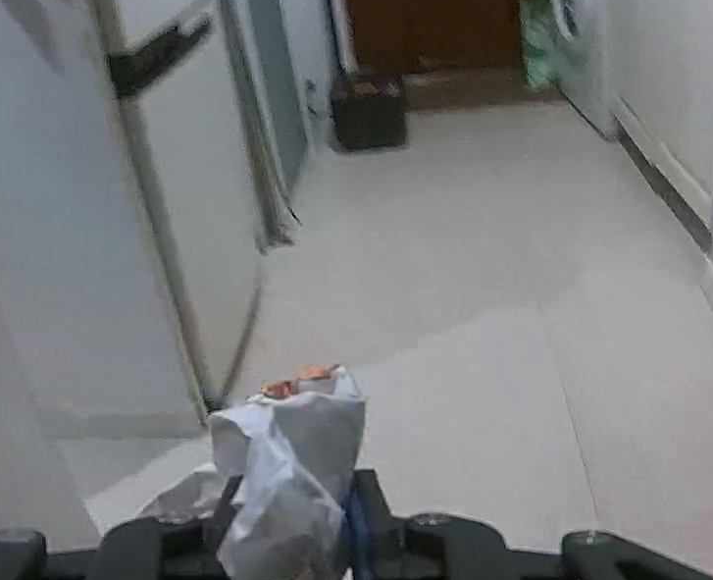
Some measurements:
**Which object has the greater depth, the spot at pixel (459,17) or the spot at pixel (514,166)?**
The spot at pixel (459,17)

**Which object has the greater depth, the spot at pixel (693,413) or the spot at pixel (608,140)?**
The spot at pixel (608,140)

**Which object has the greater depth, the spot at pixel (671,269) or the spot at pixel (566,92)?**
The spot at pixel (566,92)

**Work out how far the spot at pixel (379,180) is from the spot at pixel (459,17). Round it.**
4 feet

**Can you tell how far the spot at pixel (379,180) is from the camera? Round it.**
7 feet

